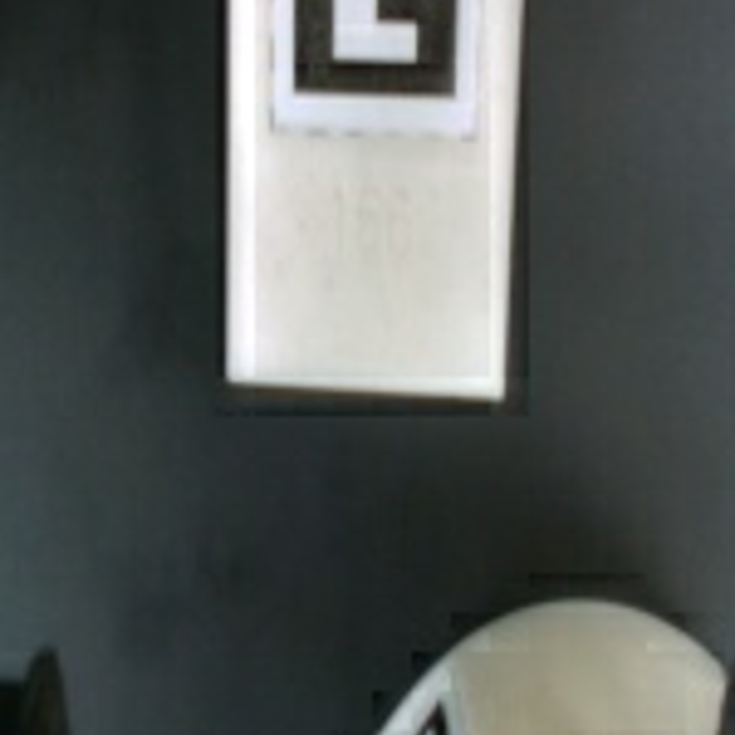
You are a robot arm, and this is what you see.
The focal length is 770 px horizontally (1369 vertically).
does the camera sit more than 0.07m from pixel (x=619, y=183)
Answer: yep
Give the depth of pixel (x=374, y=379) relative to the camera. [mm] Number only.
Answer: 99
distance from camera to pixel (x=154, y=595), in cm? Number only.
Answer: 13.7
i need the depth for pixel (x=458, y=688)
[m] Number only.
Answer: 0.133
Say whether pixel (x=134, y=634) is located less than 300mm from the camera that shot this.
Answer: yep
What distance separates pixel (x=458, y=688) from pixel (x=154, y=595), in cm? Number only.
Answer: 5.4
